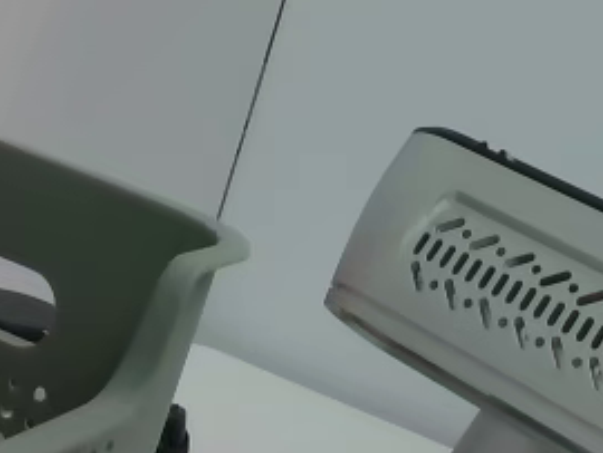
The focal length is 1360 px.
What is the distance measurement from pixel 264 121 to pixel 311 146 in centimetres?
4.0

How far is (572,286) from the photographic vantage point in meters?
0.34

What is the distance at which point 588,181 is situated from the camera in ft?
2.99

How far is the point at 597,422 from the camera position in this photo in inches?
12.98

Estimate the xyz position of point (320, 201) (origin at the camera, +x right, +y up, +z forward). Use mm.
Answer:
(14, 18, 978)

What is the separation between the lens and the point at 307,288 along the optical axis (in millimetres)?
985

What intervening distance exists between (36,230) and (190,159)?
1.773 ft

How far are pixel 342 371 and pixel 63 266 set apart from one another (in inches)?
21.73

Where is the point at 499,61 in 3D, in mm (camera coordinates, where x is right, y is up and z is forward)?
(135, 114, 928)

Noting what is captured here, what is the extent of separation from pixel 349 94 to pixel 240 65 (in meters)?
0.09

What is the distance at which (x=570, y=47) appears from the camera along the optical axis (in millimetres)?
911

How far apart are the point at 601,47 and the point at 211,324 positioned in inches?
13.70

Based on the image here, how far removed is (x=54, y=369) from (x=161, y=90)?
48.6 centimetres

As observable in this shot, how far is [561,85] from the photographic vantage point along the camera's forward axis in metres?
0.91

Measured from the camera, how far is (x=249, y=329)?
1002mm

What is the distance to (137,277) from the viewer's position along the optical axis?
1.424 ft

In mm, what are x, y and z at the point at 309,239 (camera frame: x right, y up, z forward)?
(6, -10, 983)

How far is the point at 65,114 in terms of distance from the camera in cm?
81.1
